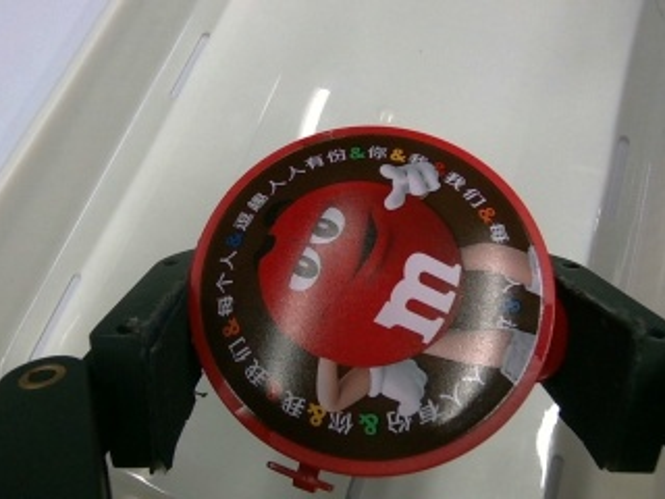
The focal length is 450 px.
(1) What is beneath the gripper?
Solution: A white plastic tray or bin is beneath the gripper.
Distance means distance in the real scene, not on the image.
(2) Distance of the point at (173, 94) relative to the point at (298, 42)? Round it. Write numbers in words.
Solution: six centimetres
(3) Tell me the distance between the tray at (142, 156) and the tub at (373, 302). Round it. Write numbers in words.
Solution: fifteen centimetres
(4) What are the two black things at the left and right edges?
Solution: The gripper's jaws
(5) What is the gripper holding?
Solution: It is holding a round red container with a candy character on it.
